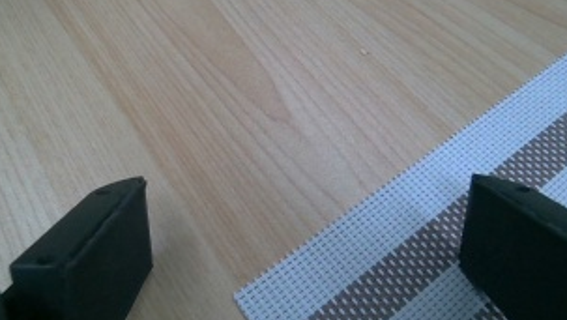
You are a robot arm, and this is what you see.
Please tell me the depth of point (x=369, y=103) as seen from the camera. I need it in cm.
12.8 cm
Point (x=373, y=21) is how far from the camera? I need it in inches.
5.8 in
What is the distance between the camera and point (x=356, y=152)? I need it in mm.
119 mm
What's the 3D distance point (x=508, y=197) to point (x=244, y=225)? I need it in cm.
6.1 cm
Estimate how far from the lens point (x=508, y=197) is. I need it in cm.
7.7 cm
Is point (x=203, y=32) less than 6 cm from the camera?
No
